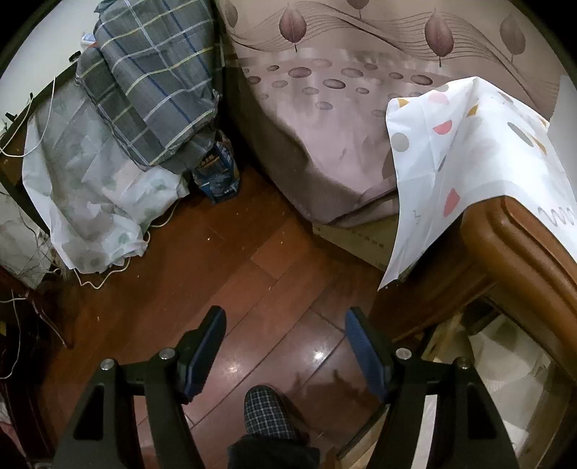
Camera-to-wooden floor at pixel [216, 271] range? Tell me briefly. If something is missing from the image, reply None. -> Approximately 638 mm.
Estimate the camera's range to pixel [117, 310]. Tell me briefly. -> Its depth is about 615 mm.
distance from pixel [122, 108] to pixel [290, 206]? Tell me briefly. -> It comes to 666 mm.
